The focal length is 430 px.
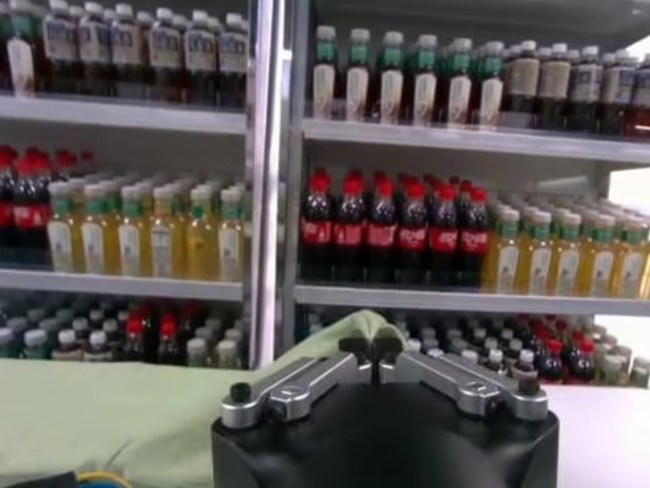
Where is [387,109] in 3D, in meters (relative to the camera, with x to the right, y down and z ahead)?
(0.139, -0.296, 0.950)

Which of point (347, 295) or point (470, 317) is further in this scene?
point (470, 317)

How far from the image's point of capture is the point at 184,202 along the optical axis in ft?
3.358

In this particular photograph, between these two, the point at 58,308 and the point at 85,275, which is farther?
the point at 58,308

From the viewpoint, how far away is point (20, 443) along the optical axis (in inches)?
13.21

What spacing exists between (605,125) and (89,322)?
4.343 feet

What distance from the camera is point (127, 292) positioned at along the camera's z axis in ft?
3.226

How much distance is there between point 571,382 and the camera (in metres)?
0.961

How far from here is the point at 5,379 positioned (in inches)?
16.61

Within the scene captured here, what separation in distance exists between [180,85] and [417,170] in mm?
663

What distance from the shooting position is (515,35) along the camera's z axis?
1.147 meters

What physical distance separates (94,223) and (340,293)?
55.8 cm

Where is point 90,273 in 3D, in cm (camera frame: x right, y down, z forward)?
(-51.4, 6.6, 99.7)

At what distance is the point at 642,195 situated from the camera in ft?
4.180

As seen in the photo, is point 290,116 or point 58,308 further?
point 58,308

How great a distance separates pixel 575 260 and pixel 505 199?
27.0 centimetres

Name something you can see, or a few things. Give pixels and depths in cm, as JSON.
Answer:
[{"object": "fabric", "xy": [90, 413], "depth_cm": 37.3}]

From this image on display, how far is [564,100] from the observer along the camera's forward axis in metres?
0.936
